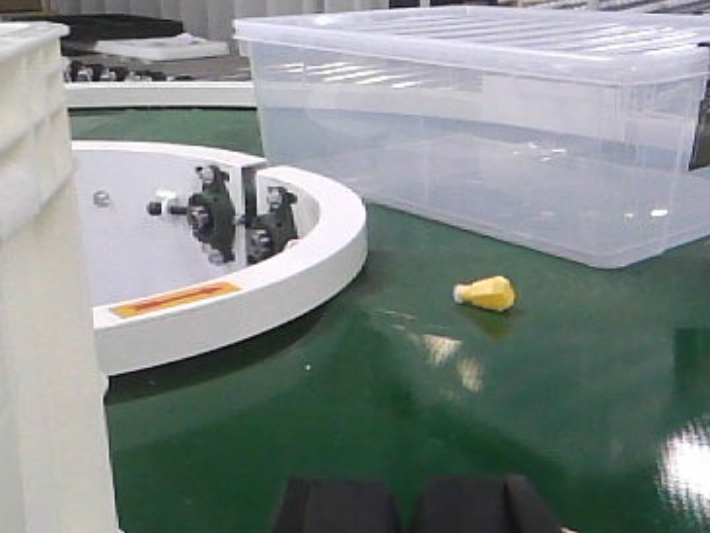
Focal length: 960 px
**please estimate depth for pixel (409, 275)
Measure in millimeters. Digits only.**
783

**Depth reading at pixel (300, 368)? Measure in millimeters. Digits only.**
615

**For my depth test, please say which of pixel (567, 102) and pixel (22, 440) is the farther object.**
pixel (567, 102)

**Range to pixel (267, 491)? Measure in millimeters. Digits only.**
480

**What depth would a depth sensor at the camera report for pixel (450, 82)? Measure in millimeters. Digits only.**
874

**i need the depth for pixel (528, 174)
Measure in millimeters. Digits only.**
830

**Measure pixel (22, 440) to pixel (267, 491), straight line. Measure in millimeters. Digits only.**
163

